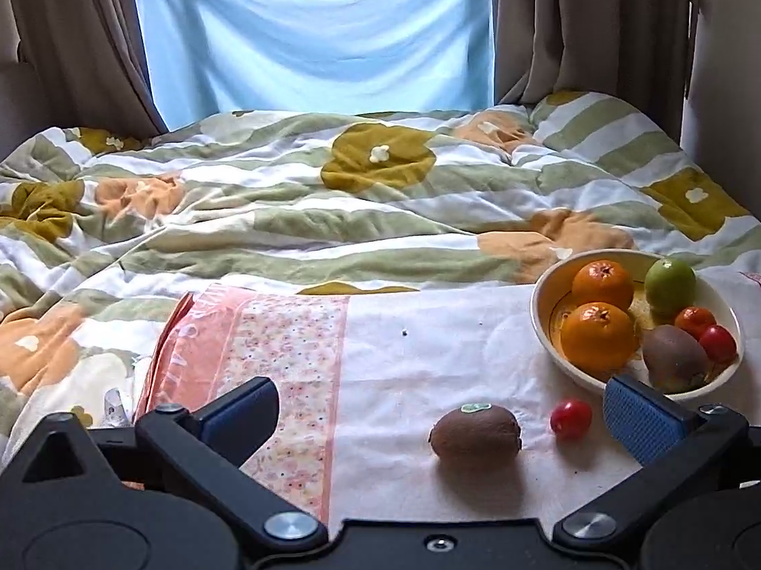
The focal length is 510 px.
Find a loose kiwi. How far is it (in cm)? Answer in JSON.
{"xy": [476, 432], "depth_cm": 33.0}
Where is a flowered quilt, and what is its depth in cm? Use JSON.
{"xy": [347, 201], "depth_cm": 99.7}
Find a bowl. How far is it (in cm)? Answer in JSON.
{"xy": [540, 297], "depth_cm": 45.6}
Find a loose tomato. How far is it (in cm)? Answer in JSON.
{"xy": [571, 419], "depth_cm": 35.2}
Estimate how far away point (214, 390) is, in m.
0.404
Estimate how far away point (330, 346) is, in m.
0.452
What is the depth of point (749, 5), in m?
1.018
